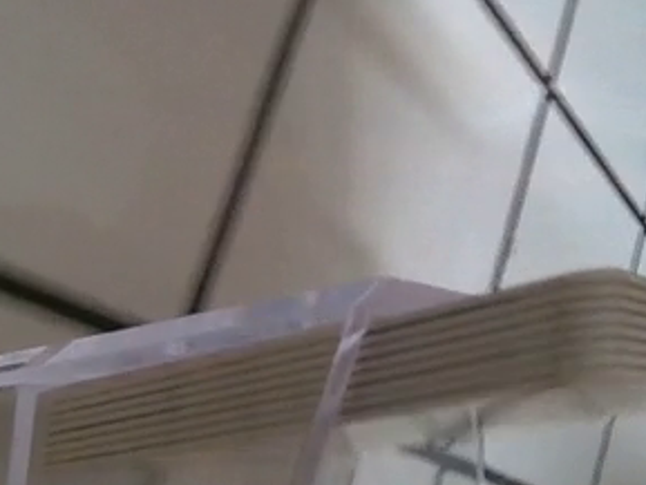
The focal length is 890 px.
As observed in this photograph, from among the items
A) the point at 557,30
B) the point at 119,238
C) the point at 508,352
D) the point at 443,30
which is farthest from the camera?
the point at 557,30

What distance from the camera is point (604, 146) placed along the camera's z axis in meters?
0.274

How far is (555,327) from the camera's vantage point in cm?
6.8

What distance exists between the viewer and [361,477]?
18.4cm

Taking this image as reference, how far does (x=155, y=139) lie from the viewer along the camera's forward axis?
12.9cm

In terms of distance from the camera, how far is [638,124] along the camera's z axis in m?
0.296

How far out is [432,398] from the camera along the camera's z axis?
73 mm

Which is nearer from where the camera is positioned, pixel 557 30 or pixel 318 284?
pixel 318 284

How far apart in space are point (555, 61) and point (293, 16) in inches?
4.34

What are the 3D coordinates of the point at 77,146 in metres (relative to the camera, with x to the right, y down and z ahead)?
(-0.033, -0.013, 0.118)

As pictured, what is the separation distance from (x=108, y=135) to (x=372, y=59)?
66 millimetres

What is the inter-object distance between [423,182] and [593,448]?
15.1cm

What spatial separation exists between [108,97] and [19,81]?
15mm

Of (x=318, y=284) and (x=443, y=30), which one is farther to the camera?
(x=443, y=30)

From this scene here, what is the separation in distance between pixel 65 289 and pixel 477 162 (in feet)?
0.388

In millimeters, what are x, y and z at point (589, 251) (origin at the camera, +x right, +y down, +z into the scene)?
(81, 3, 275)

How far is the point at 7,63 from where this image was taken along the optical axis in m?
0.108

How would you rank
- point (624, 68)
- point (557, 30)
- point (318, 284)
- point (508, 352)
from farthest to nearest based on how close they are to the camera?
point (624, 68) > point (557, 30) > point (318, 284) > point (508, 352)

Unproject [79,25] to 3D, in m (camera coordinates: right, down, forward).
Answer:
(-0.032, -0.029, 0.116)

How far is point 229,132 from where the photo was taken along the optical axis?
0.464ft

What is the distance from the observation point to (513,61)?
21.9 cm

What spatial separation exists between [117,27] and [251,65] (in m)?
0.029

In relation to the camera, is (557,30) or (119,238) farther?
(557,30)
